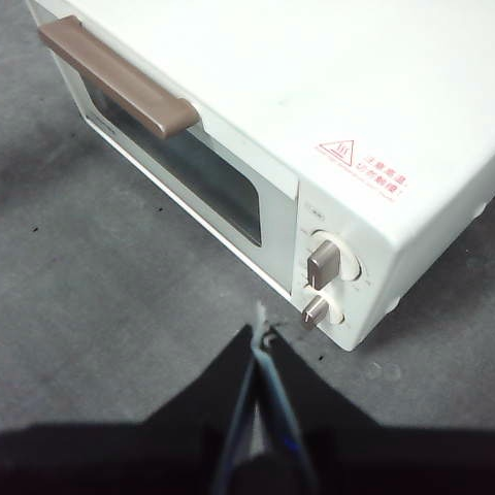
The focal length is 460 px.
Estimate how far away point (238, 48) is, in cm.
28.2
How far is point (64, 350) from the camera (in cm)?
40.1
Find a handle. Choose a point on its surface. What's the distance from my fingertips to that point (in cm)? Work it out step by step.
Where the fingertips would meet: at (259, 335), depth ≈ 13.4 cm
Handle: at (165, 113), depth ≈ 27.2 cm
Ahead = object depth − fingertip depth = 27.2 − 13.4 = 13.8 cm
Right of the fingertips ≈ -5.5 cm
Down from the fingertips ≈ -10.3 cm
Straight-line distance = √(ahead² + right² + down²) = √(13.8² + (-5.5)² + (-10.3)²) = 18.1 cm
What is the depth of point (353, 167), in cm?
23.7
